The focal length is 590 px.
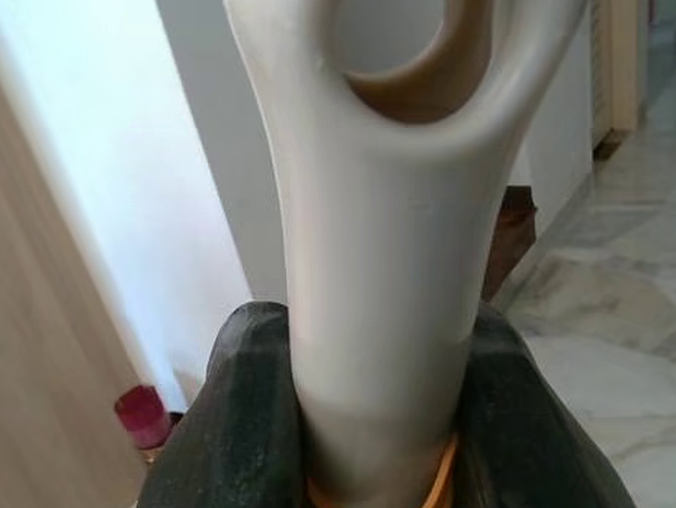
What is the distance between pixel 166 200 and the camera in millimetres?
845

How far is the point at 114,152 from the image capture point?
0.86m

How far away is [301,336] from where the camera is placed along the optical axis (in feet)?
0.21

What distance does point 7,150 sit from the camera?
955mm

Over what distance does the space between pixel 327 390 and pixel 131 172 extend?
0.86 meters

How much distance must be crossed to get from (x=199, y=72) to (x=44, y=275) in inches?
20.35

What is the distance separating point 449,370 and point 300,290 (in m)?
0.02

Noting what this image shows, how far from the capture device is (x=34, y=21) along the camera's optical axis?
834 mm

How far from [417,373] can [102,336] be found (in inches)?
45.80

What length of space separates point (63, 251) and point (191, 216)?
35.5 centimetres

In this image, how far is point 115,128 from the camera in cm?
83.5

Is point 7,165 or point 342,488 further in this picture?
point 7,165

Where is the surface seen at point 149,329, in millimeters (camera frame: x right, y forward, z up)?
(-344, 1063, -137)

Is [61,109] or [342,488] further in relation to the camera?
[61,109]

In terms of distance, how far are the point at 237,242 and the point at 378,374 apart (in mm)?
761

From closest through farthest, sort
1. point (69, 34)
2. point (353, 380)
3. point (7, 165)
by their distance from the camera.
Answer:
point (353, 380) < point (69, 34) < point (7, 165)

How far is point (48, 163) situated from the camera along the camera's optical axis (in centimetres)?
99.0

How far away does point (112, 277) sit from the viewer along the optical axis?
3.455 feet

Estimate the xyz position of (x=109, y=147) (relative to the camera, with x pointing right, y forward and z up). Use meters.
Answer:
(-0.332, 0.863, 0.154)

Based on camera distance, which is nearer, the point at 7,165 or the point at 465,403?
the point at 465,403

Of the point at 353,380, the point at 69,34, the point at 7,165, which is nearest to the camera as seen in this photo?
the point at 353,380

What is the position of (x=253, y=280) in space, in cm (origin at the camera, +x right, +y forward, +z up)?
(-11.9, 83.1, -3.7)

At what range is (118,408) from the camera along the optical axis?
991 mm
